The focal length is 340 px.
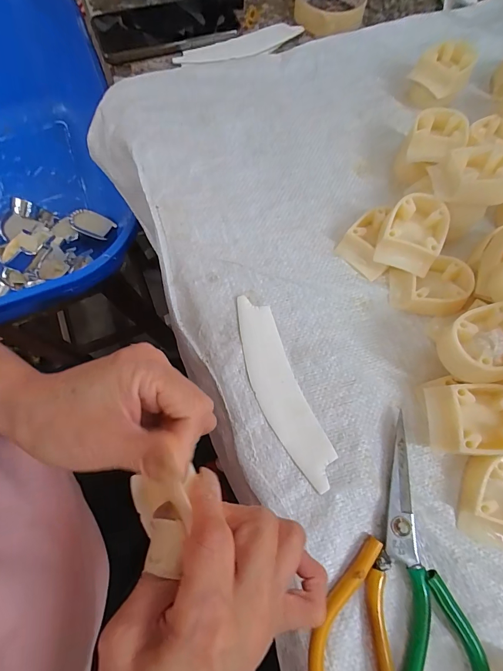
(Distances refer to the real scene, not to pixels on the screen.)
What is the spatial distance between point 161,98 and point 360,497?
0.42 meters

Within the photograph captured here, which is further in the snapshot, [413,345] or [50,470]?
[413,345]

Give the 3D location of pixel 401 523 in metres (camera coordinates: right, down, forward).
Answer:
(0.099, 0.124, 0.227)

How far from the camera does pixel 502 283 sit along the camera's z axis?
0.802ft

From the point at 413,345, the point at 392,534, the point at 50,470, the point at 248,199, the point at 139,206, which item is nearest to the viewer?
the point at 392,534

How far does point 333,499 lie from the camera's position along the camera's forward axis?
24.1 cm

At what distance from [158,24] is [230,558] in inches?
24.04

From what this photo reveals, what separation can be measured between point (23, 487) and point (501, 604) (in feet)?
1.03

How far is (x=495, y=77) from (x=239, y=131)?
30.3 cm

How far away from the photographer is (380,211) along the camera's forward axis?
0.30m

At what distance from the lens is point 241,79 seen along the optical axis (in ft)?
1.25

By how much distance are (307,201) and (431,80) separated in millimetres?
196

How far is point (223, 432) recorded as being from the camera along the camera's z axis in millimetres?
278

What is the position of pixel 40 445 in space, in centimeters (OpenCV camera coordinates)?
(-9.8, 5.1, 16.0)

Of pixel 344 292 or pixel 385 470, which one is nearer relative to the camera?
pixel 385 470

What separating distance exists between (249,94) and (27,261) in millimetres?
351

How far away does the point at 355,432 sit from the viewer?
0.26 meters

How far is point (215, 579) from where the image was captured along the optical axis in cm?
14.0

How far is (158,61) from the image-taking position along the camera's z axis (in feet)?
1.27

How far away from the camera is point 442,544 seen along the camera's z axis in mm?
233

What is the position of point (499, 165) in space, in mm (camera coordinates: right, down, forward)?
(198, -136, 275)

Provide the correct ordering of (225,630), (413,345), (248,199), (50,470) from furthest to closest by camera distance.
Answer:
(248,199) → (413,345) → (50,470) → (225,630)

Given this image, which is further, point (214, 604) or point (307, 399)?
point (307, 399)
